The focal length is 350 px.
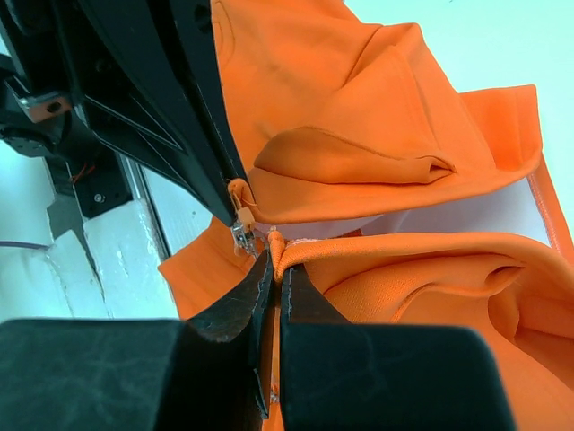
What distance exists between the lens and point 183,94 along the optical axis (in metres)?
0.127

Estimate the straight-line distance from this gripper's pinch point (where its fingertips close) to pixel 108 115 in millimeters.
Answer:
100

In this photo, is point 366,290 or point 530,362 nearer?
point 366,290

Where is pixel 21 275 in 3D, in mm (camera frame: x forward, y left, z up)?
(477, 374, -84)

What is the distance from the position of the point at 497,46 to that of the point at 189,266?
428mm

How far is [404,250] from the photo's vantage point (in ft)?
0.485

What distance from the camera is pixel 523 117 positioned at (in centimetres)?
33.6

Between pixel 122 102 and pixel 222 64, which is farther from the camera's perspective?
pixel 222 64

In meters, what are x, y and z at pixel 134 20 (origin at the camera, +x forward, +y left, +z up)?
(0.108, 0.050, 0.060)

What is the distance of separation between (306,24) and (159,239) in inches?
12.05

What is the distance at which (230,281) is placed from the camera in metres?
0.399

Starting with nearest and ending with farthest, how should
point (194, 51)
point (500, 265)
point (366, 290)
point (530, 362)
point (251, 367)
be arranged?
point (251, 367) → point (194, 51) → point (366, 290) → point (500, 265) → point (530, 362)

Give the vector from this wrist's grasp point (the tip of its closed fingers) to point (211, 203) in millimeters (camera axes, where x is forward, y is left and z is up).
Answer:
(5, 31, 23)

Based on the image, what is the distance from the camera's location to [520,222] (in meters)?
0.361

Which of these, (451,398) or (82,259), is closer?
(451,398)

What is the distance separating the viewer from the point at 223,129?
140 millimetres

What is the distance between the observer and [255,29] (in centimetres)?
40.3

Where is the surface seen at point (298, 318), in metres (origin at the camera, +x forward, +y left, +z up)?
(0.078, -0.001, -0.023)

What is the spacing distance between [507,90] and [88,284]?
1.755ft

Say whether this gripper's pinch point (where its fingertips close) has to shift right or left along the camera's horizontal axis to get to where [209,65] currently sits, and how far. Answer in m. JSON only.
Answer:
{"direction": "left", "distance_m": 0.026}

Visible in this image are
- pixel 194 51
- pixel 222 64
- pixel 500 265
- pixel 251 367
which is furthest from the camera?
pixel 222 64

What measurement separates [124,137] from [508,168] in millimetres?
329

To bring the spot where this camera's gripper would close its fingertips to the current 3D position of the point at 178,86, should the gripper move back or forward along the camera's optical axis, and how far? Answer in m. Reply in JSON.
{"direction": "back", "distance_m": 0.024}

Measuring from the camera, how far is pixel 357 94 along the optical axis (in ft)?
0.942

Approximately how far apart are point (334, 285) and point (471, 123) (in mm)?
248

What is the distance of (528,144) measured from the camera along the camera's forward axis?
0.327 meters
